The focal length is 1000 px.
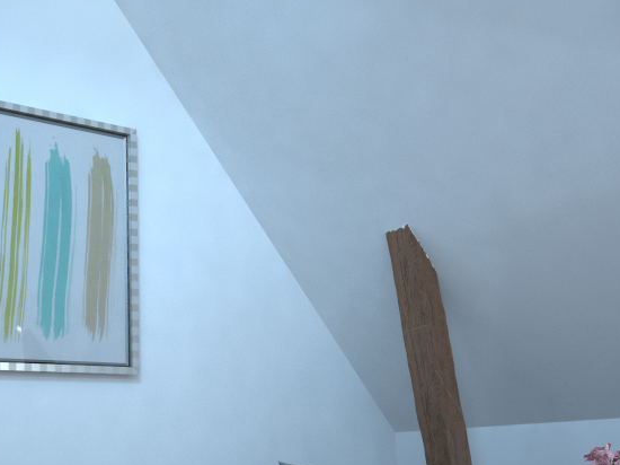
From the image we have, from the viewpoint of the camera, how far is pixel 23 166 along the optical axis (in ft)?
14.3

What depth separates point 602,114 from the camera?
3848 mm

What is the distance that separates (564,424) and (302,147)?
184cm

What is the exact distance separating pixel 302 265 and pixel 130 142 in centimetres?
115

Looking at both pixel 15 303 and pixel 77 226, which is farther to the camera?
pixel 77 226

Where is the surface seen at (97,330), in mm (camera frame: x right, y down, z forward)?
(-959, 440, 4463)

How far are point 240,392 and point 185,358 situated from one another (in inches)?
14.5

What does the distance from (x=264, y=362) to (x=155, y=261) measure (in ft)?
2.67

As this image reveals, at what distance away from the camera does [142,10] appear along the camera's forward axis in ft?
16.0

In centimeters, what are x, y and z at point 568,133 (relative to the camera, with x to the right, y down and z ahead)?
(101, -38, 397)

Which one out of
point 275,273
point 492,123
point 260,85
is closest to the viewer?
point 492,123

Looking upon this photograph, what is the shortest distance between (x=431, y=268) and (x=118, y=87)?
1.74m

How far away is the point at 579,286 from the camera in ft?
14.3

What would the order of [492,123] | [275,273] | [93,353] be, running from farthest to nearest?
[275,273] → [93,353] → [492,123]

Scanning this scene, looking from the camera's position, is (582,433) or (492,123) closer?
(492,123)

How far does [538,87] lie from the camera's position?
3.93 metres

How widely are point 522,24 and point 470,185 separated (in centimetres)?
82

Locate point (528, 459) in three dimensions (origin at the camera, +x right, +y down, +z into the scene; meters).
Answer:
(1.08, 1.13, 5.01)

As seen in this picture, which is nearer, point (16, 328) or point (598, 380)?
point (16, 328)

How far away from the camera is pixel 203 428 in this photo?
189 inches

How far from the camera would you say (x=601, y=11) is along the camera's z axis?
3620 millimetres

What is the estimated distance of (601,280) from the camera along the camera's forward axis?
429 cm

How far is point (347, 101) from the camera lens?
4.49 metres
